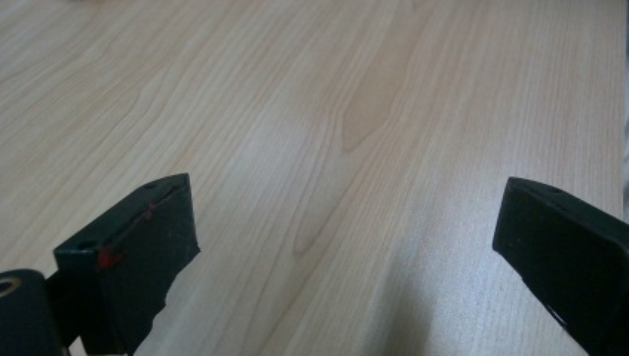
At what distance from the camera does pixel [263, 91] appear?
About 19.1 cm from the camera.

Who is nearer to the camera, pixel [573, 117] or pixel [430, 333]?
Pixel [430, 333] is nearer the lens.

Check if pixel [542, 28] is closer to camera than pixel [18, 184].
No.

Has pixel [528, 217] got more than 6 cm of space between it and the camera?
Yes.

